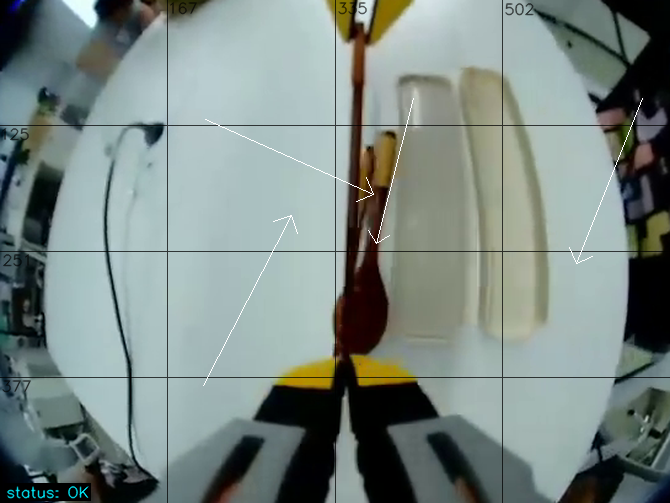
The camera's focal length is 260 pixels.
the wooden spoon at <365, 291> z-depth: 180 millimeters
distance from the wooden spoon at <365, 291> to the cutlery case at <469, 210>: 103 millimeters
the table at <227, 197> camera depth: 231 millimeters
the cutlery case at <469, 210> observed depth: 181 millimeters
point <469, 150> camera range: 188 millimeters
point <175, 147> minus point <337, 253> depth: 67 millimeters
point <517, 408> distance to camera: 145 millimeters
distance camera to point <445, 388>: 165 millimeters
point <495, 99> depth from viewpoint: 187 millimeters
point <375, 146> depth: 202 millimeters
